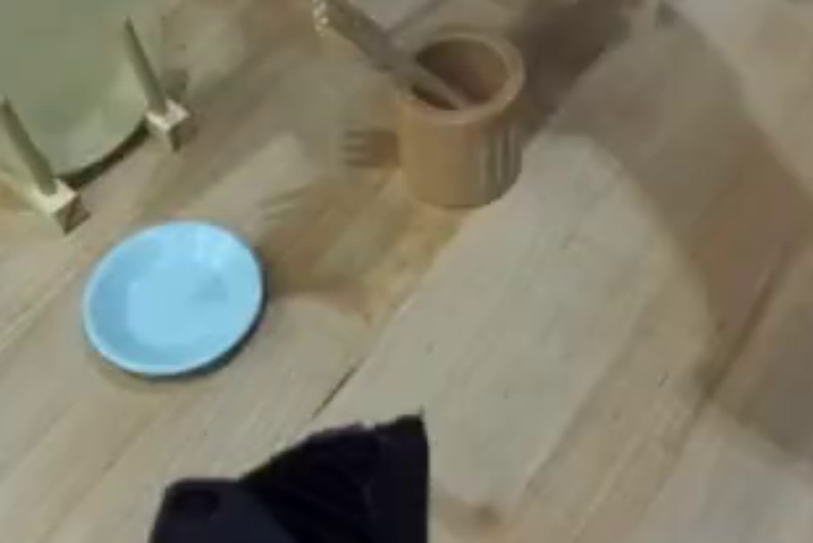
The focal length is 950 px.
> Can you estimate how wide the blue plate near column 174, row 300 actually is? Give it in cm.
I'd estimate 8.1cm.
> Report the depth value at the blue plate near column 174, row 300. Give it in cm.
The camera is 42.9cm from the blue plate near column 174, row 300.
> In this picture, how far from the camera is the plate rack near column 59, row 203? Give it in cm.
It's about 44.2cm away.
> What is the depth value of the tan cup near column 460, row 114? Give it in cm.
41.2cm from the camera.
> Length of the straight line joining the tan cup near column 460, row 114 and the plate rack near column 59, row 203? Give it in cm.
About 19.0cm.
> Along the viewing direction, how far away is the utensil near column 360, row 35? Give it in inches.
It's about 15.9in away.
